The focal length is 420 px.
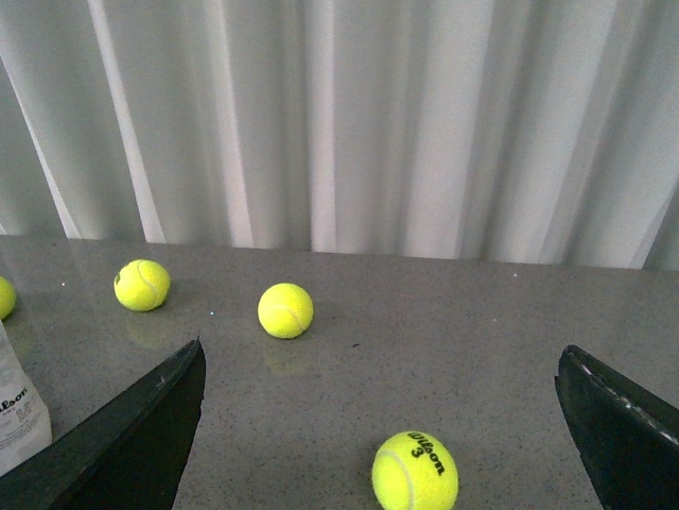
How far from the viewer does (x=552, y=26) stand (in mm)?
548

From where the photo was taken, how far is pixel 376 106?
611 millimetres

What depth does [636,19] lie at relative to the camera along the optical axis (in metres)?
0.538

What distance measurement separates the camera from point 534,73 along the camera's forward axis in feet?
1.927

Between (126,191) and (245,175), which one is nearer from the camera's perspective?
(245,175)

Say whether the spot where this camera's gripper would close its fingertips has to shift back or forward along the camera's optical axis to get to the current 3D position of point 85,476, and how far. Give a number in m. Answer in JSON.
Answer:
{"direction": "back", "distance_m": 0.040}

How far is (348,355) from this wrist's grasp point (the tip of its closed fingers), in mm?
412

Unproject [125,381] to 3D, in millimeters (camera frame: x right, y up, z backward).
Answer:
(-235, -134, -461)

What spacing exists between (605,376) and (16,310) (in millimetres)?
691

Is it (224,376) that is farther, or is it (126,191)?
(126,191)

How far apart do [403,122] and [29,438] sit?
0.575 meters

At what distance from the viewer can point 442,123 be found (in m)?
0.611

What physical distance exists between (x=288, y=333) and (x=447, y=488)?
258mm

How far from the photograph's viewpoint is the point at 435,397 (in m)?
0.448

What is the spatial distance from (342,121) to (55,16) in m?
0.419

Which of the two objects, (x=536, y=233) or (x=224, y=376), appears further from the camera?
(x=536, y=233)

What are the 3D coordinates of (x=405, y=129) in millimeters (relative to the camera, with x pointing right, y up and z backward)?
(99, 197, -635)

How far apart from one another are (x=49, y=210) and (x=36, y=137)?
163 millimetres

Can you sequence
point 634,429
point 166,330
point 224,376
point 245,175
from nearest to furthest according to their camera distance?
1. point 634,429
2. point 224,376
3. point 166,330
4. point 245,175

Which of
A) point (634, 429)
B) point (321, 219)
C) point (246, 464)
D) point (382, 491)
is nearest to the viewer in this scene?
point (634, 429)

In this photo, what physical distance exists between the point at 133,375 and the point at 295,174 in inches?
14.91

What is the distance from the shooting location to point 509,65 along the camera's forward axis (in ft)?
1.911

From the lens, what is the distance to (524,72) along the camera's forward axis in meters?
0.589

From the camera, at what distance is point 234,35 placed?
55.1cm

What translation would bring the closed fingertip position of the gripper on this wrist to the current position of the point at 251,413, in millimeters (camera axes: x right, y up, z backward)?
(-97, -133, -327)

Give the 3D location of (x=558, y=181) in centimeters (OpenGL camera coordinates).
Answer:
(33.1, 12.0, -63.6)

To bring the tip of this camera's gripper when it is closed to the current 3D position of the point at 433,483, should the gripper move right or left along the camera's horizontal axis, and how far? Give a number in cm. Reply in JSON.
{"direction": "right", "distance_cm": 5.9}
